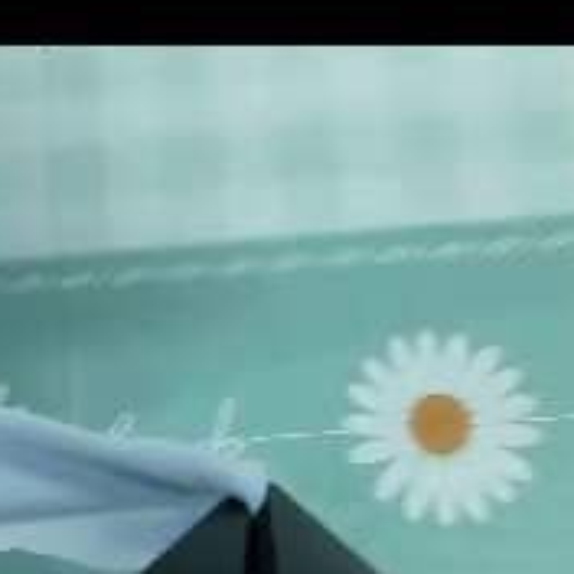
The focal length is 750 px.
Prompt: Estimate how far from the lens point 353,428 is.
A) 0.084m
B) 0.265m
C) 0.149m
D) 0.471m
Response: D

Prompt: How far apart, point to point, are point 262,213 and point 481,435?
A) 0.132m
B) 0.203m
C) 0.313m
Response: B

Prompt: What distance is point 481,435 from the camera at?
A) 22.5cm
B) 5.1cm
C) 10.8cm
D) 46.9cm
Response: D

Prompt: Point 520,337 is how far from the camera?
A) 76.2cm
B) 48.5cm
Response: B

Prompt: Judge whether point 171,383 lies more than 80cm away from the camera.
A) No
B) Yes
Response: A

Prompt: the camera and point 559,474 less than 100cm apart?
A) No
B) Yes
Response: B

